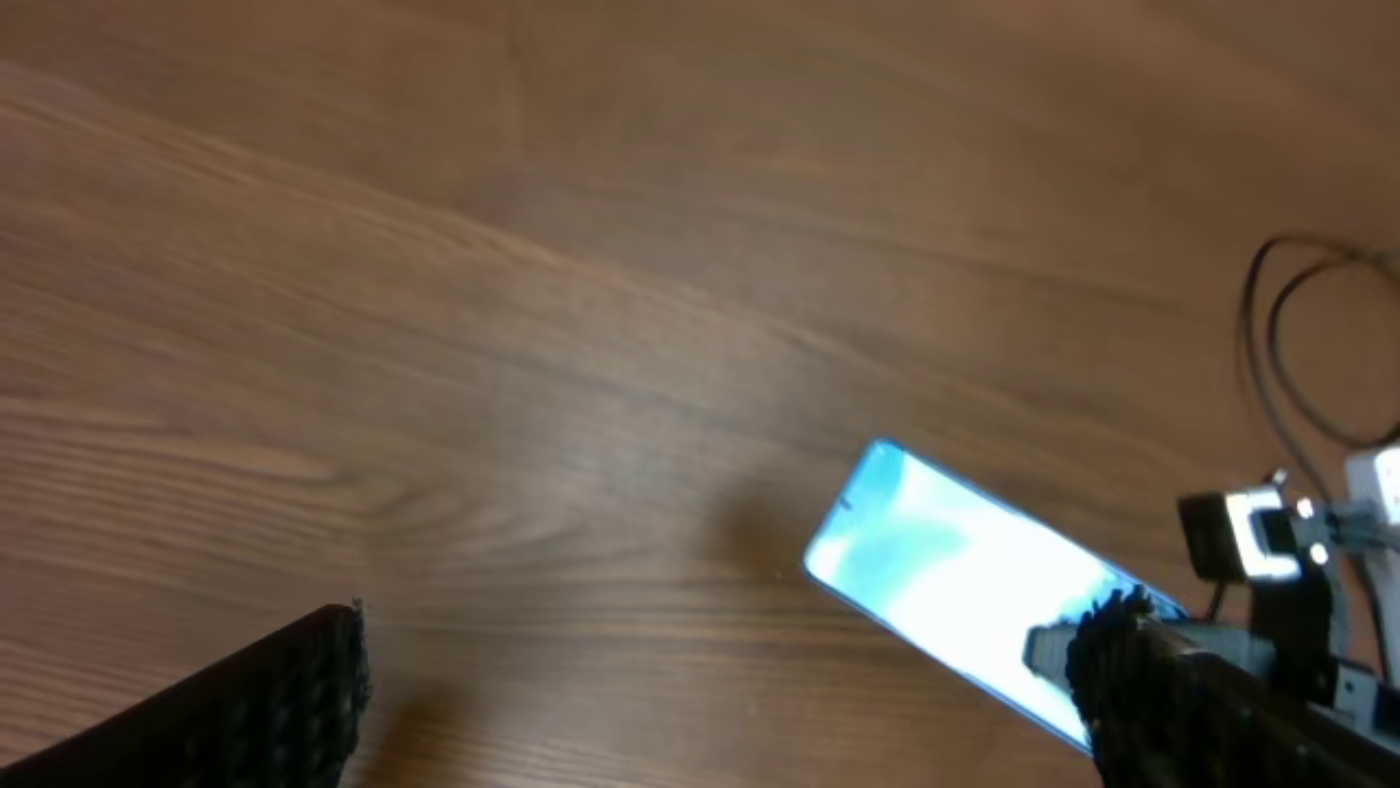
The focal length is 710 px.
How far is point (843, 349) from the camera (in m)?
0.48
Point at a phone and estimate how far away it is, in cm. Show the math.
Location: (946, 561)
Endpoints: (941, 659), (1028, 517)
Apparent span = √((1028 - 941)² + (659 - 517)²) = 167 px
True span ≈ 7.5 cm
Distance from the camera = focal length · true span / apparent span = 710 · 7.5 / 167 = 31.9 cm
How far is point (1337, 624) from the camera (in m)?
0.28
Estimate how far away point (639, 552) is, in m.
0.43
